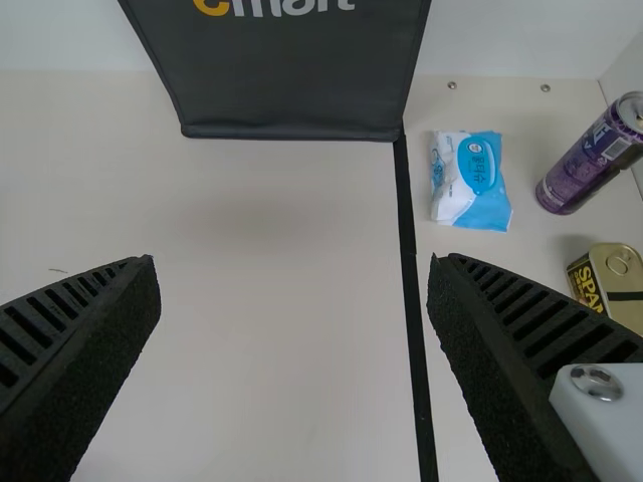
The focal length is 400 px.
1. Compared with the yellow tin near x=607, y=281, is the point at x=292, y=154 closer to the camera? Yes or no?
No.
2. nearer the camera? the point at x=122, y=169 or the point at x=510, y=71
The point at x=122, y=169.
3. Compute the depth of the purple can near x=588, y=165 in camera coordinates. I need it in cm.
Roughly 41.6 cm.
4. Please tell me the depth of the point at x=538, y=186 as seen from the camera. I need it in cm.
Roughly 50.6 cm.
5. distance from camera to the point at x=568, y=381, in cm?
Roughly 6.2 cm.
